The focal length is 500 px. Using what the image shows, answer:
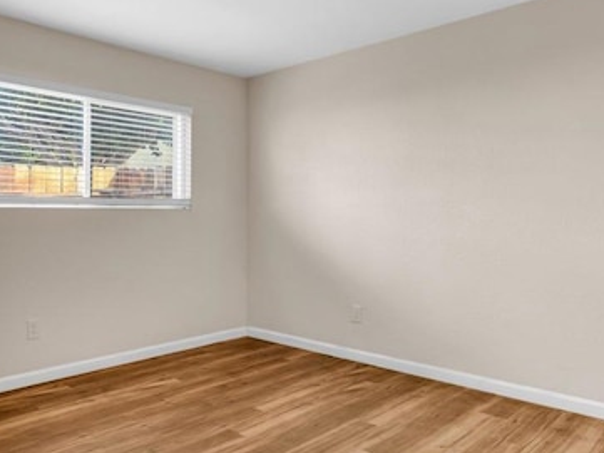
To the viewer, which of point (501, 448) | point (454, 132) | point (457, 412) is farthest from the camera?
point (454, 132)

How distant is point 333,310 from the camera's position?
4.22 metres

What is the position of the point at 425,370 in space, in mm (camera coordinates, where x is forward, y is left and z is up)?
(3734, -857, -1034)

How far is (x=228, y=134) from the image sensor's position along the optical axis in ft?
15.1

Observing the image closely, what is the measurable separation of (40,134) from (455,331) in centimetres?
318

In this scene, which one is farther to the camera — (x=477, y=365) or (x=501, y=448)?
(x=477, y=365)

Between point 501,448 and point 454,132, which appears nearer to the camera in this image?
point 501,448

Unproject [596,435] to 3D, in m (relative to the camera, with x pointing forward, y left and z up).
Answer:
(2.87, -1.52, -1.10)

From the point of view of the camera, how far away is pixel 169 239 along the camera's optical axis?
408cm

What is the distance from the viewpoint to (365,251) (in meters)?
4.05

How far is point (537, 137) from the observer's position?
131 inches

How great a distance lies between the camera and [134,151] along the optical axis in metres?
3.86

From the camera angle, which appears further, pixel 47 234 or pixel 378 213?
pixel 378 213

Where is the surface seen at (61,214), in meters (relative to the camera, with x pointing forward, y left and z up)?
(3.33, 1.72, 0.08)

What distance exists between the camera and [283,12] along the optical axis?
10.7 feet

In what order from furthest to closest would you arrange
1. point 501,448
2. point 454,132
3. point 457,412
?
point 454,132
point 457,412
point 501,448

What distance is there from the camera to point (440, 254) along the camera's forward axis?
3696 millimetres

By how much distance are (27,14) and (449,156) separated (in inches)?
117

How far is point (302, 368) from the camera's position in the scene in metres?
3.83

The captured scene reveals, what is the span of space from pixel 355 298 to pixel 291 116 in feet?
5.54

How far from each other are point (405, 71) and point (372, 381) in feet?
7.45

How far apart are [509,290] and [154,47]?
120 inches

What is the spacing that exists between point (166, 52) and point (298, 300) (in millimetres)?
2365
